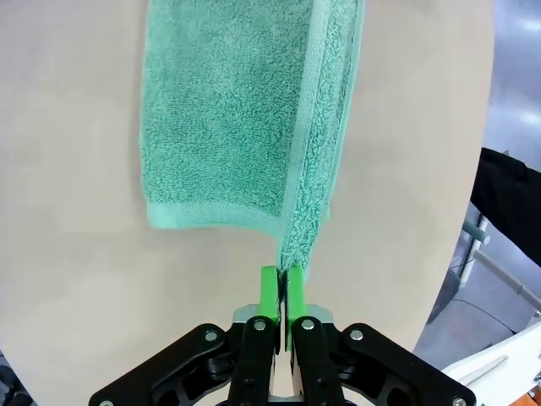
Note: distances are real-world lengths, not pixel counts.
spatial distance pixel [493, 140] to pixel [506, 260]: 98.5 centimeters
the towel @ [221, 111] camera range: 21.4 centimeters
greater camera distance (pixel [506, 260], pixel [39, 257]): pixel [506, 260]
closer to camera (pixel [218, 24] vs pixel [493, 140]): pixel [218, 24]
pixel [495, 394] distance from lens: 60.9 centimeters
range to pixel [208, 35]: 19.6 centimeters
